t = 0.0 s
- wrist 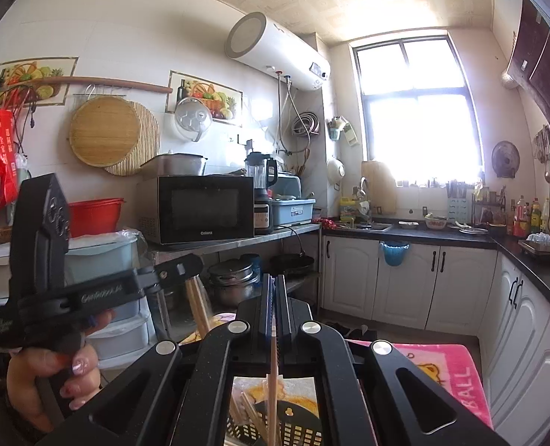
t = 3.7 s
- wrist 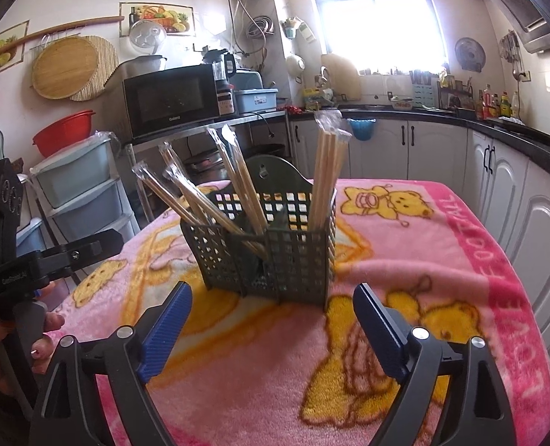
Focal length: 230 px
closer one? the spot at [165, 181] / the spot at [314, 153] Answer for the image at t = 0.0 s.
The spot at [165, 181]
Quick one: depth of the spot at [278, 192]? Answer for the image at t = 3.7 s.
Approximately 28.0 cm
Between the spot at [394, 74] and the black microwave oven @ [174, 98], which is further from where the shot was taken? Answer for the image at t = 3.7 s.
The spot at [394, 74]
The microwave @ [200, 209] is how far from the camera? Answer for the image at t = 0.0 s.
Approximately 84.7 cm
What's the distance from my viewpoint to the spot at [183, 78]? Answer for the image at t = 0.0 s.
Approximately 110.9 cm
